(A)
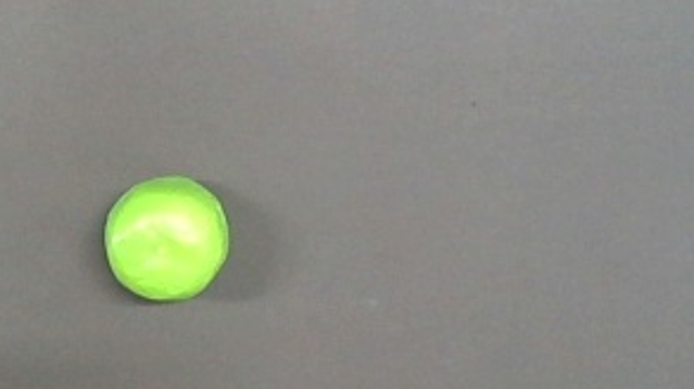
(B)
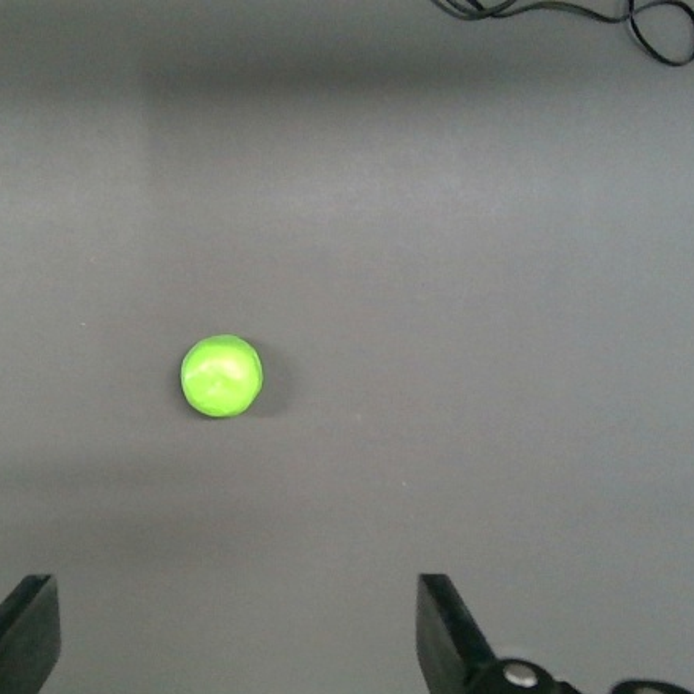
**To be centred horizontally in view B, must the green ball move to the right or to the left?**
Right

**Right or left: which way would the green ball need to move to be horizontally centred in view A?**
Right

